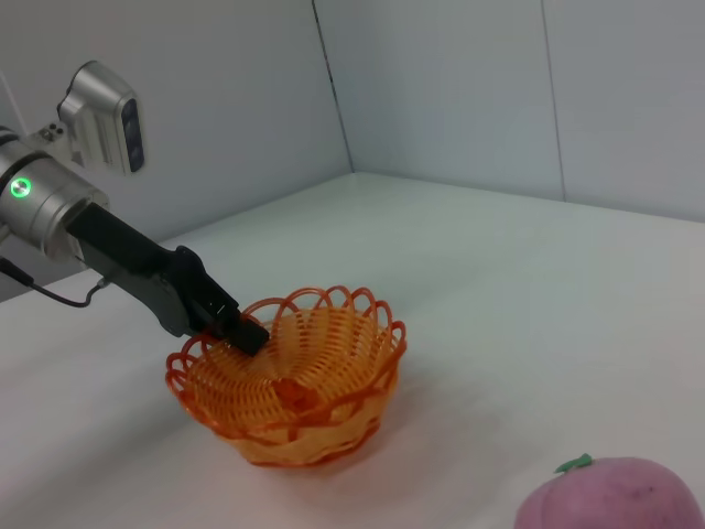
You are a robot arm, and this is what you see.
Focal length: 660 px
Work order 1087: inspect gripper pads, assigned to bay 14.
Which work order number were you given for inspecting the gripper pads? The work order number is 1087.
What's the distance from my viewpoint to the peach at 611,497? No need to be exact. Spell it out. Twenty-two centimetres.
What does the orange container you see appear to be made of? It appears to be made of woven plastic.
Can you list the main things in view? A robot arm with a black gripper, an orange basket, a pink fruit-like object, a white table and pale walls.
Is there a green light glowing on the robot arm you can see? Yes, a small green light is glowing on the arm.
